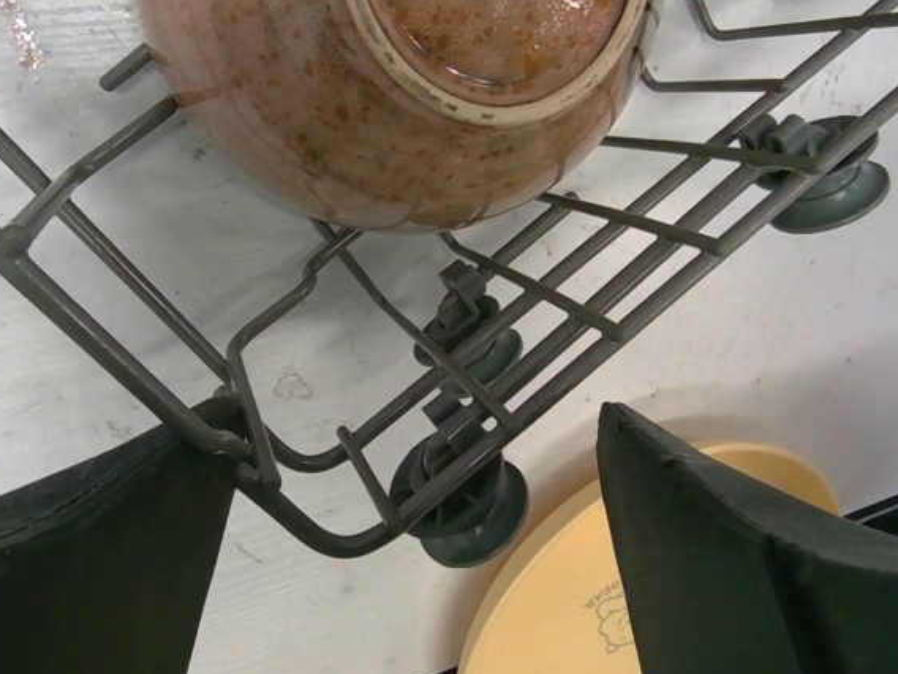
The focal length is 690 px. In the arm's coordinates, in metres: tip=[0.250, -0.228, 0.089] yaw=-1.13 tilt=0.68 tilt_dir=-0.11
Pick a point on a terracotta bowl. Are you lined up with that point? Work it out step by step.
Terracotta bowl: pixel (405, 78)
Going straight down, the gripper lands at: (331, 317)
Error right in the picture: about -0.003 m
Error up in the picture: about 0.069 m
Picture right, in the arm's axes = (cos(yaw), sin(yaw)) = (cos(-1.13), sin(-1.13)) = (0.427, -0.904)
Picture up, in the arm's axes = (-sin(yaw), cos(yaw)) = (0.904, 0.427)
Move = error right * picture right + error up * picture up = -0.003 * (0.427, -0.904) + 0.069 * (0.904, 0.427) = (0.061, 0.032) m
Target = tip + move = (0.250, -0.228) + (0.061, 0.032) = (0.311, -0.196) m
Length of the move = sqrt(0.061^2 + 0.032^2) = 0.069 m
Lined up (within 0.02 m)? 0.069 >= 0.02, so no
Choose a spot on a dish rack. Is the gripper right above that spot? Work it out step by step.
Dish rack: pixel (452, 497)
Going straight down, the gripper lands at: (331, 317)
Error right in the picture: about 0.004 m
Error up in the picture: about -0.016 m
Picture right, in the arm's axes = (cos(yaw), sin(yaw)) = (cos(-1.13), sin(-1.13)) = (0.427, -0.904)
Picture up, in the arm's axes = (-sin(yaw), cos(yaw)) = (0.904, 0.427)
Move = error right * picture right + error up * picture up = 0.004 * (0.427, -0.904) + (-0.016) * (0.904, 0.427) = (-0.013, -0.010) m
Target = tip + move = (0.250, -0.228) + (-0.013, -0.010) = (0.237, -0.238) m
Length of the move = sqrt((-0.013)^2 + (-0.010)^2) = 0.016 m
Lined up (within 0.02 m)? 0.016 < 0.02, so yes
